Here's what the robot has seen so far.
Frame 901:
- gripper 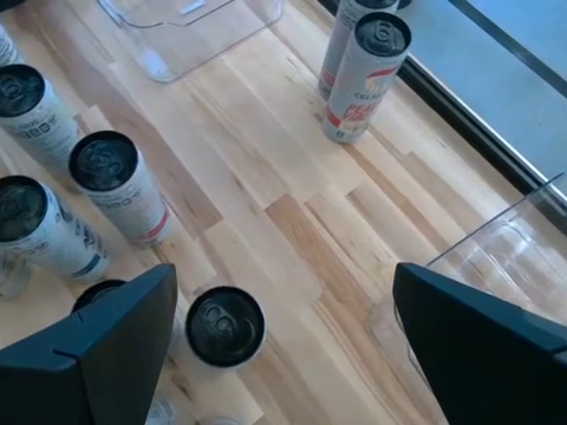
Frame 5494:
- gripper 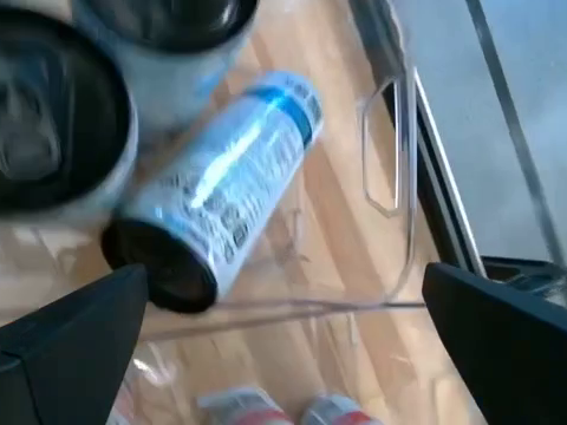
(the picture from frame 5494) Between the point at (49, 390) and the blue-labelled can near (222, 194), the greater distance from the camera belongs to the blue-labelled can near (222, 194).
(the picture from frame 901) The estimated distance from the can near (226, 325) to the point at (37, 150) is 25.1 centimeters.
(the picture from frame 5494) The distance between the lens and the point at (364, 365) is 30.7 centimeters.
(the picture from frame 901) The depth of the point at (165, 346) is 9.4 centimeters.
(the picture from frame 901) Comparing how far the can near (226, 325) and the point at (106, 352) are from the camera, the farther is the can near (226, 325).
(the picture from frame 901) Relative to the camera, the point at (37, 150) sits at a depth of 34.4 centimeters.
